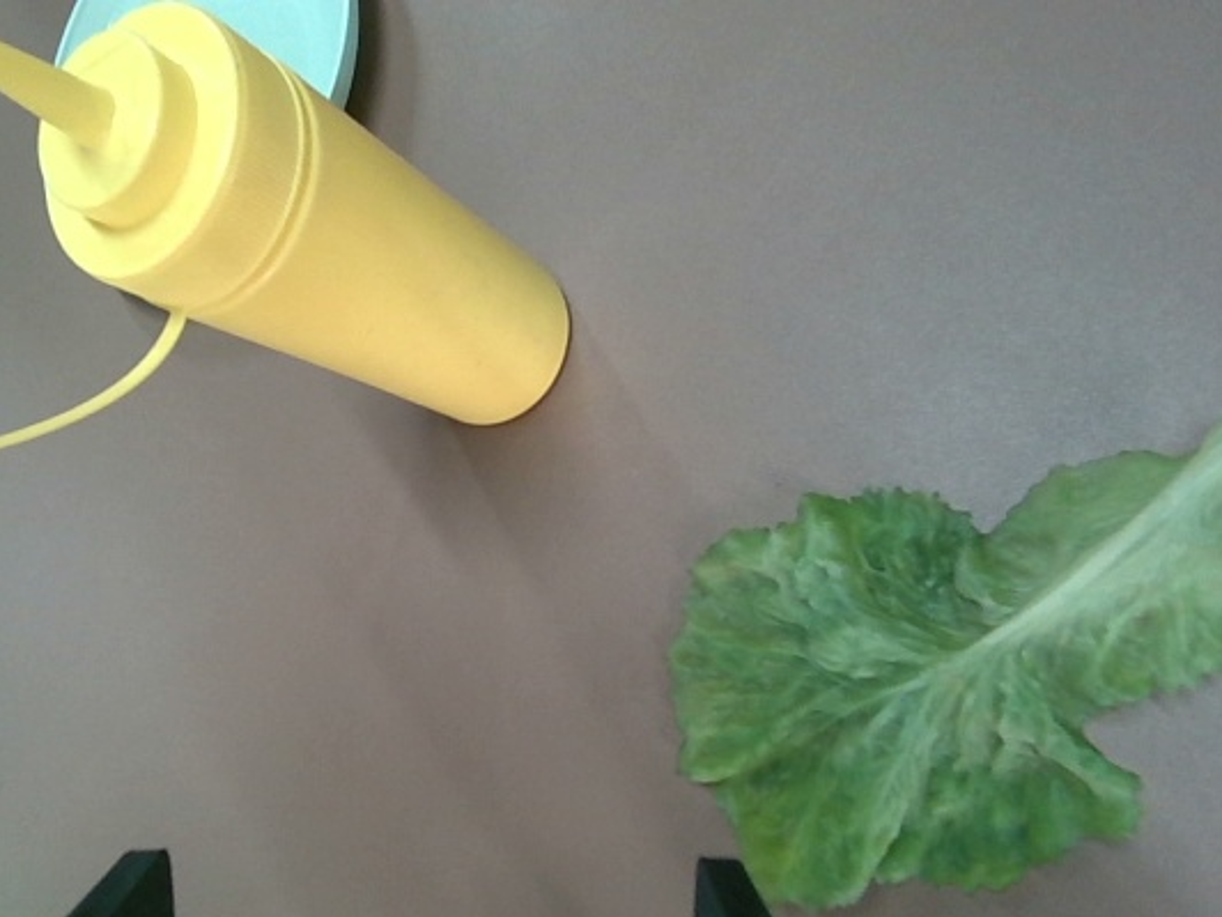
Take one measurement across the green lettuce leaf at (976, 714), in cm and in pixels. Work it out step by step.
Actual size ≈ 10.7 cm
Edges: (939, 500), (1006, 883)
Size in pixels = sqrt((1006 - 939)^2 + (883 - 500)^2) = 389 px
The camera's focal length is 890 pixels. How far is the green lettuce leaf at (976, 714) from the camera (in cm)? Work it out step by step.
Distance = focal length * actual size / size in pixels = 890 * 10.7 / 389 = 24.5 cm
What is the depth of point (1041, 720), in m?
0.225
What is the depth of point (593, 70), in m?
0.324
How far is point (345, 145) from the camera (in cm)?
21.0
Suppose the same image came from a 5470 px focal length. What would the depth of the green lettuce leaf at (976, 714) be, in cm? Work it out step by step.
Distance = focal length * actual size / size in pixels = 5470 * 10.7 / 389 = 150.5 cm
